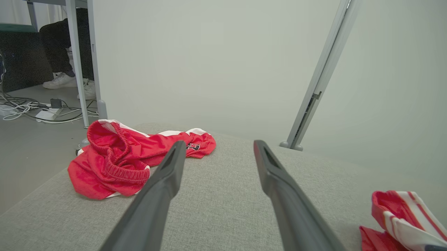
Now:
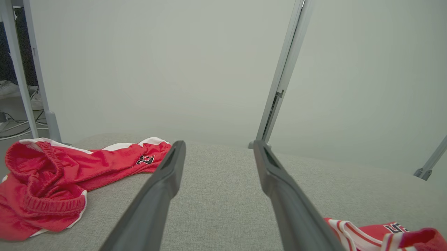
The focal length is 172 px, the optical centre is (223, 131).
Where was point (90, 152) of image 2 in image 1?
[148, 136]
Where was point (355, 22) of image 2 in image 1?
[404, 25]
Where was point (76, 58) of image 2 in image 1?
[128, 54]
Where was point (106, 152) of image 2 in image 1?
[162, 136]
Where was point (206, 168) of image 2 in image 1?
[245, 159]
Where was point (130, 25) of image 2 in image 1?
[177, 25]
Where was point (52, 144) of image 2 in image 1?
[120, 126]
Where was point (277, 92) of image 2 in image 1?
[314, 94]
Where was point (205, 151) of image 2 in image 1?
[242, 144]
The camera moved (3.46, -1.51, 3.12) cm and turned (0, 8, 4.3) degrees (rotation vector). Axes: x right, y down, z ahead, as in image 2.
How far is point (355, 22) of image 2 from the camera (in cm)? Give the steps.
In image 1: (404, 25)
Lens distortion: too large to triangulate
Depth ≈ 62.6 cm
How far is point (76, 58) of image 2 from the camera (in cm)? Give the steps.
In image 1: (128, 54)
Lens distortion: too large to triangulate
Depth ≈ 65.8 cm
